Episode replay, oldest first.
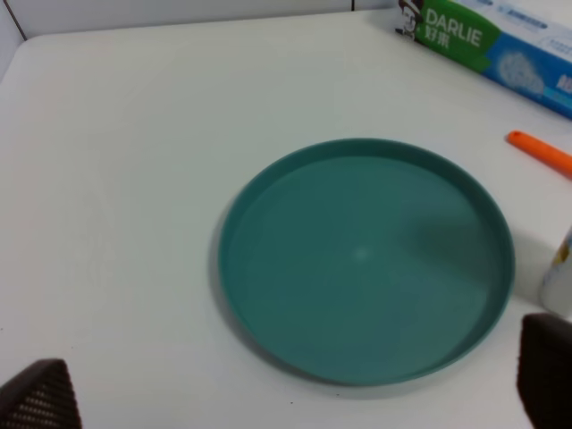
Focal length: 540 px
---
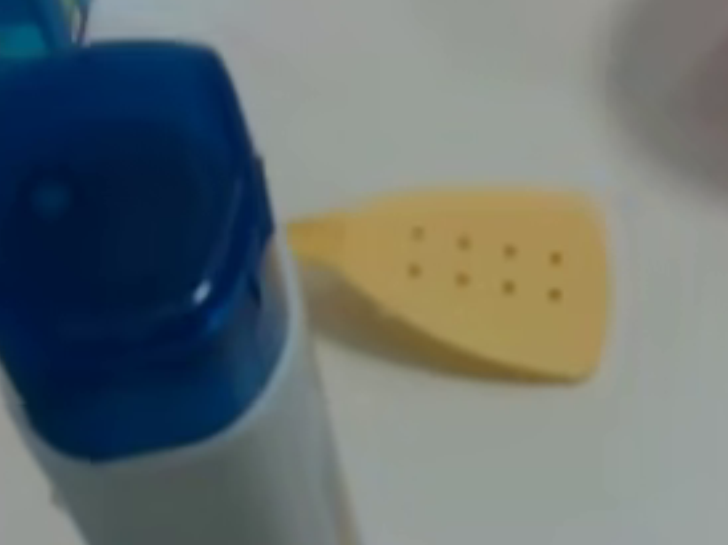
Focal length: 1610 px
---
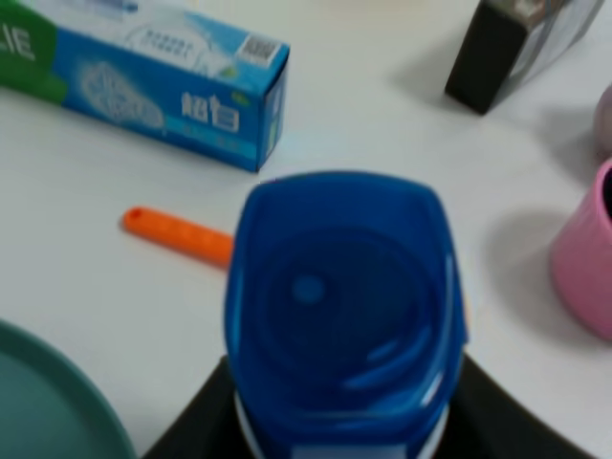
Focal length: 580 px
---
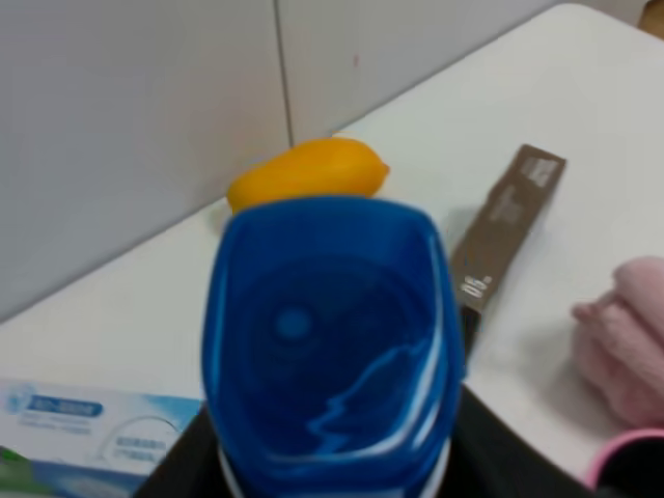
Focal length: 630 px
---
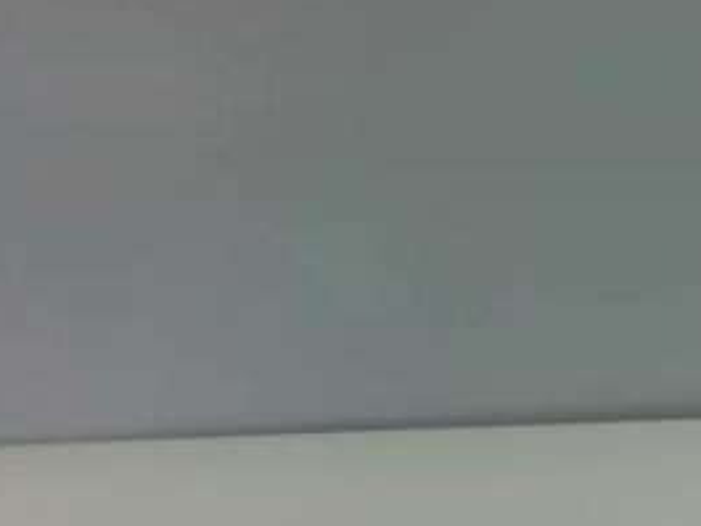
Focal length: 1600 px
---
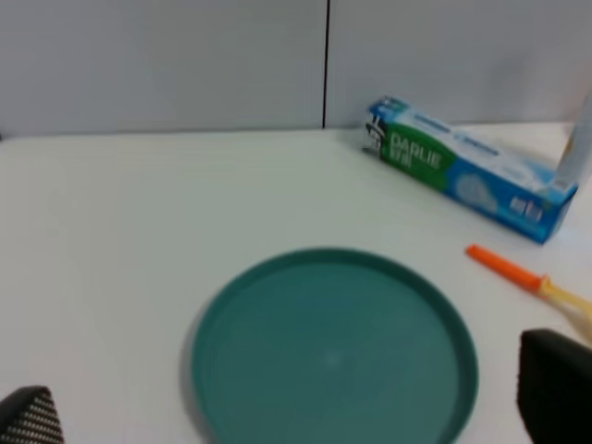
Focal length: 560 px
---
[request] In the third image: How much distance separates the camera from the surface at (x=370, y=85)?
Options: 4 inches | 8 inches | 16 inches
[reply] 16 inches
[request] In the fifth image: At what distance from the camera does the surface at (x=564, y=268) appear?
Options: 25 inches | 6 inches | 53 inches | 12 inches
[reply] 25 inches
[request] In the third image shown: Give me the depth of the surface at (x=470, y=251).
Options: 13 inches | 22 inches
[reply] 13 inches
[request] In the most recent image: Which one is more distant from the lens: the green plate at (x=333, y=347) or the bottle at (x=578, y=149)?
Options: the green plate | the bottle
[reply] the bottle
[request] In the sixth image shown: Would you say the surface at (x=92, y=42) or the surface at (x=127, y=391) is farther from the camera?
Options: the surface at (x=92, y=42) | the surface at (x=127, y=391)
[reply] the surface at (x=92, y=42)
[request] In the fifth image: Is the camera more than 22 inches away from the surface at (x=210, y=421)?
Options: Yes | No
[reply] Yes
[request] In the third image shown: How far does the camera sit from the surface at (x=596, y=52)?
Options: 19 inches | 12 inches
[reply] 19 inches
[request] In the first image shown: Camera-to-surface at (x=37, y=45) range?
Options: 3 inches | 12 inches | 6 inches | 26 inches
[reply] 26 inches
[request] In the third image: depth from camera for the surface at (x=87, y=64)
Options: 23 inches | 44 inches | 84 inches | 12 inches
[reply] 12 inches
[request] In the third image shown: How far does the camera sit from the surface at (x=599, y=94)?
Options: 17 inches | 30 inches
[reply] 17 inches
